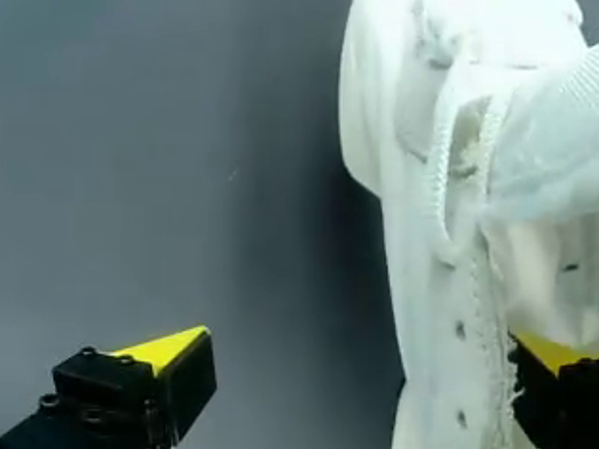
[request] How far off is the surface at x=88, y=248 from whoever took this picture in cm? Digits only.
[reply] 19.6
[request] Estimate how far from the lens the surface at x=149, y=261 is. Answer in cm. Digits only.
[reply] 19.0
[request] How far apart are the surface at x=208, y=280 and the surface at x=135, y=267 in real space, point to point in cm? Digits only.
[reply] 4.1
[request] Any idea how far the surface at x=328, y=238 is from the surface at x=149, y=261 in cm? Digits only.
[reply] 8.9
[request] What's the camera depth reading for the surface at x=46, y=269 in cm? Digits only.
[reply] 20.2
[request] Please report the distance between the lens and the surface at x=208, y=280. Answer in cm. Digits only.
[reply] 18.5
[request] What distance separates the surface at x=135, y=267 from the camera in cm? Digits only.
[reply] 19.1
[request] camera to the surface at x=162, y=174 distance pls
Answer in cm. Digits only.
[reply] 18.8
